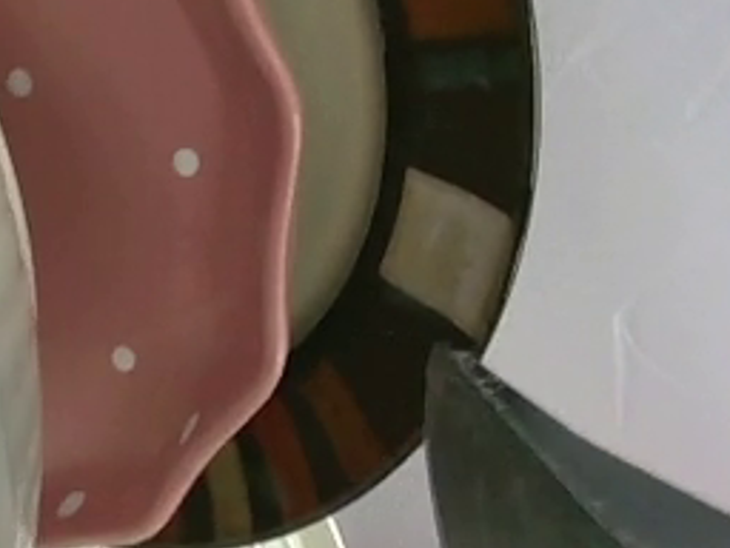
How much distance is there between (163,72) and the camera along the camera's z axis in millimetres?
212

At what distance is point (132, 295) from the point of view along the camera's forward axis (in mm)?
224

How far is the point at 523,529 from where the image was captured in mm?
107

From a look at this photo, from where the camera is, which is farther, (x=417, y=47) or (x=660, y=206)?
(x=660, y=206)

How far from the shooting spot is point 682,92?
36.3 cm

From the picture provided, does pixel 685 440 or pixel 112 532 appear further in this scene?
pixel 685 440

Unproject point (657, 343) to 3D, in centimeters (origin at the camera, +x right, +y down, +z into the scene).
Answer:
(10.0, 2.4, 40.6)

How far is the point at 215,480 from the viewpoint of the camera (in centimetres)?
25.4

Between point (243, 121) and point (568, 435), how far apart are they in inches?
4.33

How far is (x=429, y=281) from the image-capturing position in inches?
8.84

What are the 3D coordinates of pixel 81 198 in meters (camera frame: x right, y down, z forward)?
(-0.058, -0.016, 0.224)

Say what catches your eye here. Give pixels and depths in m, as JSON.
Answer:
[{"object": "dark-rimmed plate", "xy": [440, 47], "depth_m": 0.211}, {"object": "pink dotted plate", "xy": [98, 104], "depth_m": 0.220}]

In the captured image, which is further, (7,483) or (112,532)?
(112,532)

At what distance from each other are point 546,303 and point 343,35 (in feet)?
0.725

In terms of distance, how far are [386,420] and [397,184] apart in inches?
1.93

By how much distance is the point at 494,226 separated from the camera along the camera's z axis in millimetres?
212

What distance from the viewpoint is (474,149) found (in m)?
0.212

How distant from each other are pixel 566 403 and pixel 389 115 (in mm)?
237
